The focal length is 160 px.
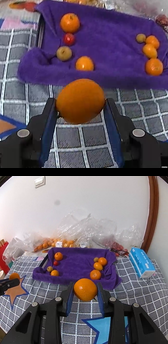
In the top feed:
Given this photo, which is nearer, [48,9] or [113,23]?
[48,9]

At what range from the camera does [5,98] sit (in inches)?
9.25

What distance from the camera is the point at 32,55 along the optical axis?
9.77 inches

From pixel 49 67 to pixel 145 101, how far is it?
0.20 m

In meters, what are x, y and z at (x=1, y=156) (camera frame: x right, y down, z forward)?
(-0.039, 0.036, 0.066)

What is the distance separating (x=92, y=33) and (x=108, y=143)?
9.74 inches

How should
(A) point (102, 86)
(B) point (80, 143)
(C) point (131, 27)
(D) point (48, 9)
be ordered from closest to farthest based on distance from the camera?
1. (B) point (80, 143)
2. (A) point (102, 86)
3. (D) point (48, 9)
4. (C) point (131, 27)

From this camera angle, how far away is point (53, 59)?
0.968 ft

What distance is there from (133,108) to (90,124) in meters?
0.09

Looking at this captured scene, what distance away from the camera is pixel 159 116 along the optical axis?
0.30 m

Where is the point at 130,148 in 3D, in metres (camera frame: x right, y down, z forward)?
(0.023, 0.033, 0.074)

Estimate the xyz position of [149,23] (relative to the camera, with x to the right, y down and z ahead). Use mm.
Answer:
(190, -169, 418)

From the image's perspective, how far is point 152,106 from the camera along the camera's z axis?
0.31 m

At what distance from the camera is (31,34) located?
314 millimetres

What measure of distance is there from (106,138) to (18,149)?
208 mm

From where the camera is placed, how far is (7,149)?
0.212 ft

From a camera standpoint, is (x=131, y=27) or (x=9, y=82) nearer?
(x=9, y=82)

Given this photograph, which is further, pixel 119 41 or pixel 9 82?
pixel 119 41

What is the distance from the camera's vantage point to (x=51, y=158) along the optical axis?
8.25 inches

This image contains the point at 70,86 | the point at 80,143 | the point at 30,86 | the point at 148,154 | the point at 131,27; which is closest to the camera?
the point at 148,154

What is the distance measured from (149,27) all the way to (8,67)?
0.38 meters

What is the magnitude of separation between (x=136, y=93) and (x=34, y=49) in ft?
0.71

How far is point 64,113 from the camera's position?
10.8 centimetres
